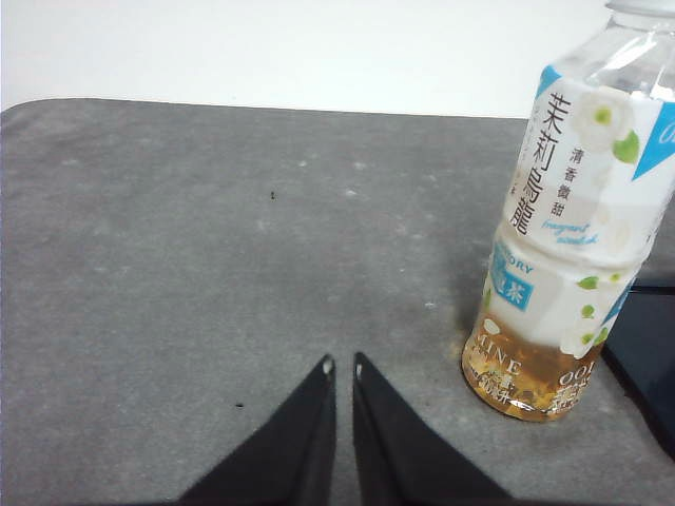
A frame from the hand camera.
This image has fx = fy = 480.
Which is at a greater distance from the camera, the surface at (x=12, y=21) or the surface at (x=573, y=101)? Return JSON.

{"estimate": "surface at (x=12, y=21)"}

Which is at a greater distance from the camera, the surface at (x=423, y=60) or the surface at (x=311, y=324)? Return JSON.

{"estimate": "surface at (x=423, y=60)"}

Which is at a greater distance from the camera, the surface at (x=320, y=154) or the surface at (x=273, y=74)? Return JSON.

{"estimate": "surface at (x=273, y=74)"}

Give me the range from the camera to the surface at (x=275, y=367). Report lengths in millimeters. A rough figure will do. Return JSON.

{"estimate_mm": 282}

